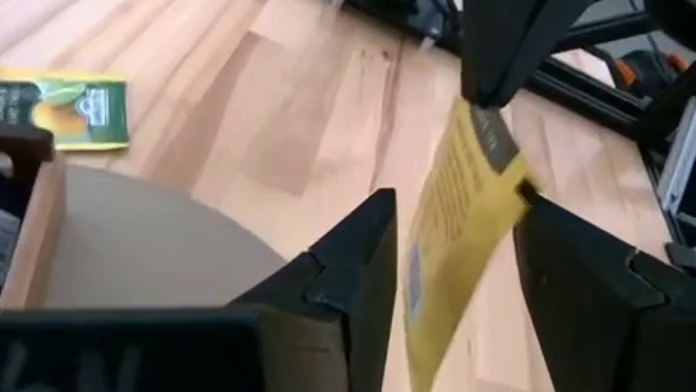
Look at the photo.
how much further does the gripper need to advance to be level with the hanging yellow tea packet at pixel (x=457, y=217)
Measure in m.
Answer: 0.010 m
